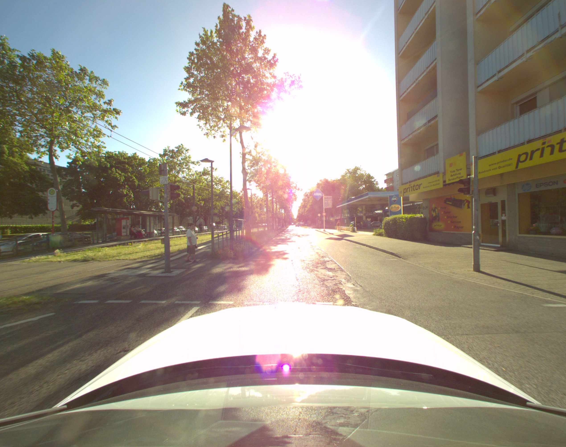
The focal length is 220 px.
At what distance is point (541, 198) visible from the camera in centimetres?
1214

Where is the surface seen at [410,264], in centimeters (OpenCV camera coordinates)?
(471, 148, 784)

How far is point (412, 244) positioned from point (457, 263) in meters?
5.03

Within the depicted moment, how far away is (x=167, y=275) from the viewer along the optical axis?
6560mm

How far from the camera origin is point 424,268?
7139 millimetres

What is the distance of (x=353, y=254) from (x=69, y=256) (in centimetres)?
1385

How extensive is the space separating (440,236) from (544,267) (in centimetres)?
740

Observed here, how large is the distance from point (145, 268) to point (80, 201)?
38590mm

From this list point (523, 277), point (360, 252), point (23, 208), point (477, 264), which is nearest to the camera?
point (523, 277)

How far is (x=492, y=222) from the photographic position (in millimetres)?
10602

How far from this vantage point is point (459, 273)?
250 inches

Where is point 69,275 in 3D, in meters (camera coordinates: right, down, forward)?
(-6.27, 1.53, 6.59)

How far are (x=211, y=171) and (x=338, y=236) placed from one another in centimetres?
1663

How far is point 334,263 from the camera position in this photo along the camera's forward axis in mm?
8084

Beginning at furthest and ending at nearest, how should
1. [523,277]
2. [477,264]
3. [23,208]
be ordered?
[23,208]
[477,264]
[523,277]

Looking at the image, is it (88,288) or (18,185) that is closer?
(88,288)

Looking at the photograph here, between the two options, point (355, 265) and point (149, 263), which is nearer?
point (355, 265)

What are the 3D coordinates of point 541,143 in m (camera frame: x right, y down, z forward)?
(8.20, -2.50, 6.58)

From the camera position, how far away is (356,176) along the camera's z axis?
62666 millimetres

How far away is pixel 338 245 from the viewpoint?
1446cm

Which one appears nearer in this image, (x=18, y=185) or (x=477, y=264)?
(x=477, y=264)

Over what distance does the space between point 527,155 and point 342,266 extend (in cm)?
712

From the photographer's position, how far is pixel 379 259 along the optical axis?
28.8 feet
